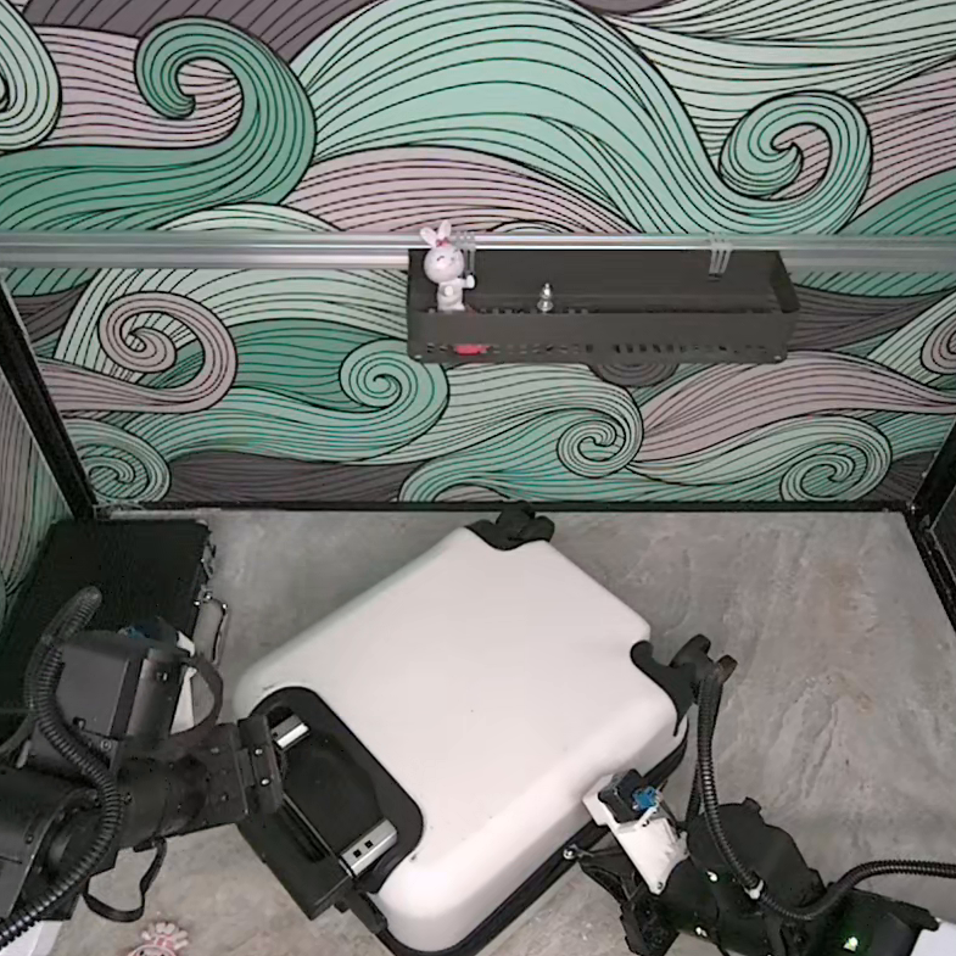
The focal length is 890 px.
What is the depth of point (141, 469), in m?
1.238
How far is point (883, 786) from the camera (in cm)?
96.9
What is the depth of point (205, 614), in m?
1.108
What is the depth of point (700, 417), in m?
1.178
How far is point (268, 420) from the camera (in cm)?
119.2
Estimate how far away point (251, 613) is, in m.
1.124
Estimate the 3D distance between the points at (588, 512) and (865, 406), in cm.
38.9
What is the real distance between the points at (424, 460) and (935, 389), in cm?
67.2
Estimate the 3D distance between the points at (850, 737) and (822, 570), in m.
0.254
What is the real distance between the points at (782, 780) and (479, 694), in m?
0.394
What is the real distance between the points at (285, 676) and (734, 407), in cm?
69.9
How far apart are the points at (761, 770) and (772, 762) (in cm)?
1.7
